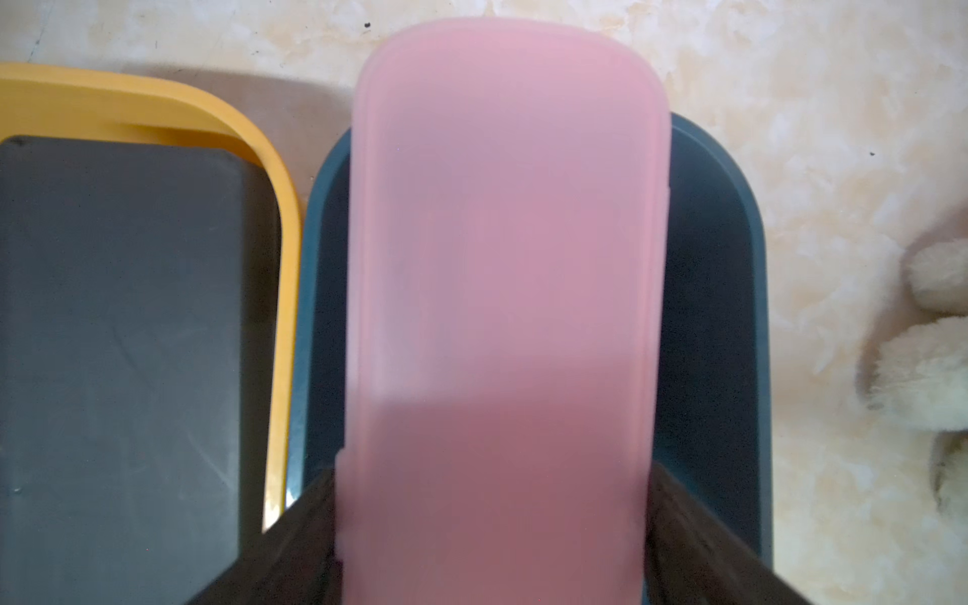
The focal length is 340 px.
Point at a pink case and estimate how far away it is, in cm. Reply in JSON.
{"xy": [508, 181], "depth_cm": 8.5}
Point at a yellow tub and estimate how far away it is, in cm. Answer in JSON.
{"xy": [156, 112], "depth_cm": 12.2}
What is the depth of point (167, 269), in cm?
11.2
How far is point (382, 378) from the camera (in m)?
0.086
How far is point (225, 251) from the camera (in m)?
0.114
